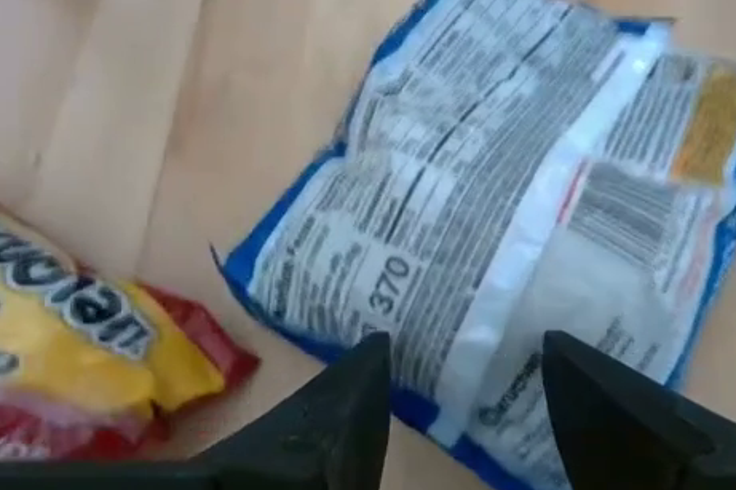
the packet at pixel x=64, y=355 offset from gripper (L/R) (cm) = 9 left
